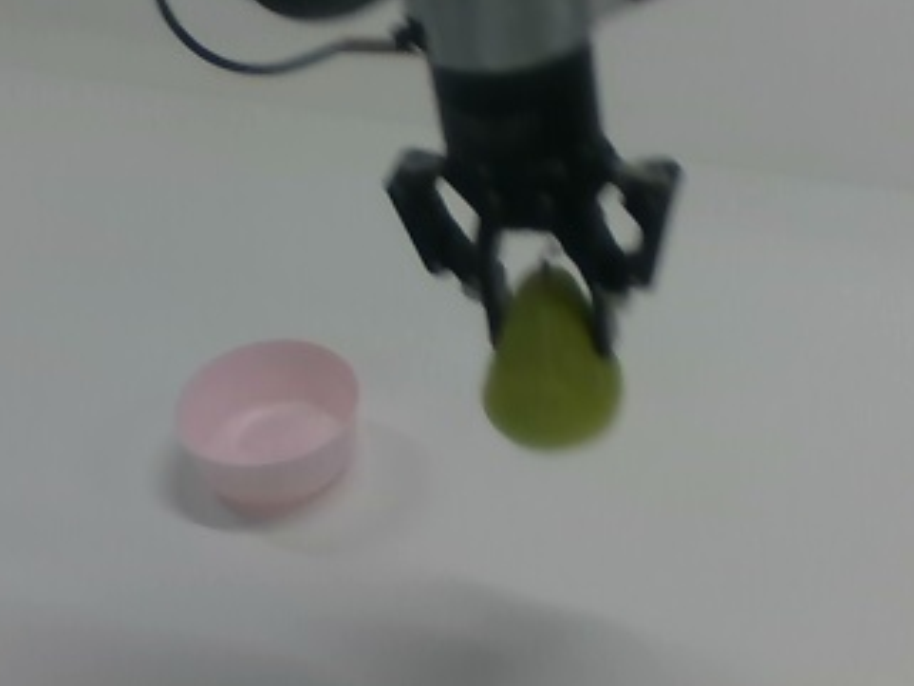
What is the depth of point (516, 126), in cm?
75.0
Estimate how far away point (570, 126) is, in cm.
75.8
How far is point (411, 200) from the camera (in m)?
0.827
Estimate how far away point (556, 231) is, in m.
0.799
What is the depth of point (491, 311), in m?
0.851
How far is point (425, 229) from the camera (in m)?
0.834
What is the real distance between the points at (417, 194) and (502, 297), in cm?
7.5
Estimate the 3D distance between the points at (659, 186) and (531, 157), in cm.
6.2
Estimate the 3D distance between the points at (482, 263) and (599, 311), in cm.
6.0
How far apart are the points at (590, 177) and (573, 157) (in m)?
0.012
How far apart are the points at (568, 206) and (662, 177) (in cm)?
4.4
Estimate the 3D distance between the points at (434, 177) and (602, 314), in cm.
10.4
